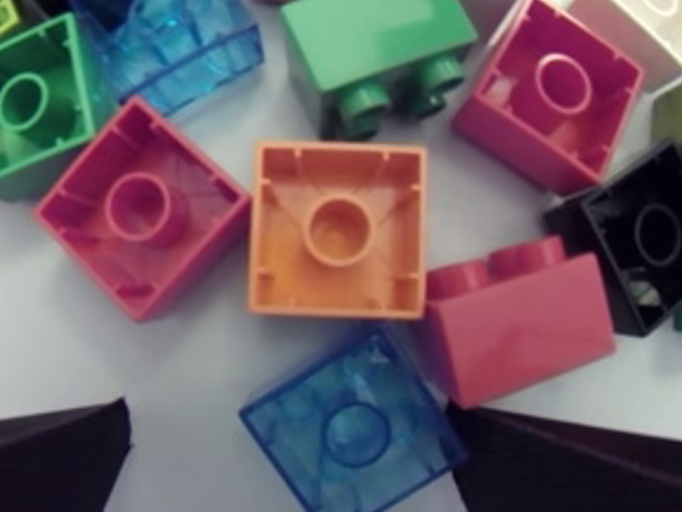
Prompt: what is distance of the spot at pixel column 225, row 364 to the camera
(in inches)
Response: 4.5 in

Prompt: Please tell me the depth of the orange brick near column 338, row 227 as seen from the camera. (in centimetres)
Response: 10.1 cm

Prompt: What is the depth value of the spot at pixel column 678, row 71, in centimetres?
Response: 10.4 cm

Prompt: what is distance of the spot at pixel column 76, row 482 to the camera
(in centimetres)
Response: 8.2 cm

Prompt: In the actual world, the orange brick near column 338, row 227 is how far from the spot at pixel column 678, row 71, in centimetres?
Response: 9.0 cm

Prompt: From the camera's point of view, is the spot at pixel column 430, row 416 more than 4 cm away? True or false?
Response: true

